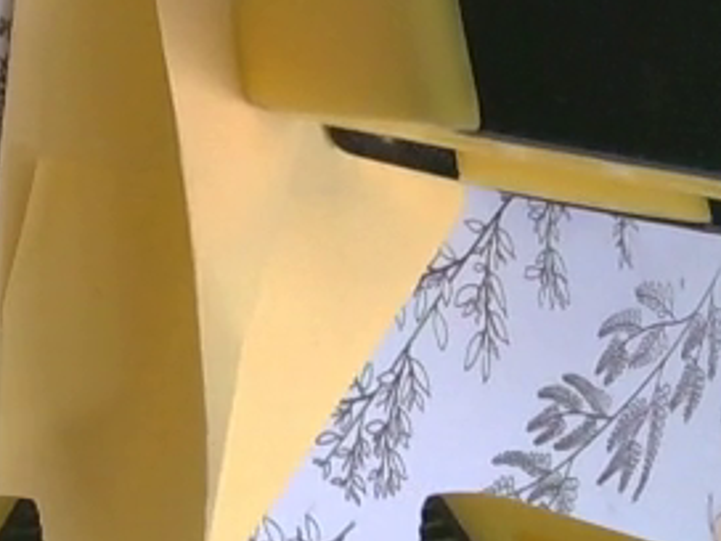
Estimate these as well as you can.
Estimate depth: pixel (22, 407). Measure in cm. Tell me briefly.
Its depth is about 12.7 cm.

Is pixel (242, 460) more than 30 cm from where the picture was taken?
No

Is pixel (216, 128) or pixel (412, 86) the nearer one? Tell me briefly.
It's pixel (412, 86).

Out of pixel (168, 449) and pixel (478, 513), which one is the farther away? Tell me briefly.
Pixel (168, 449) is the farther one.

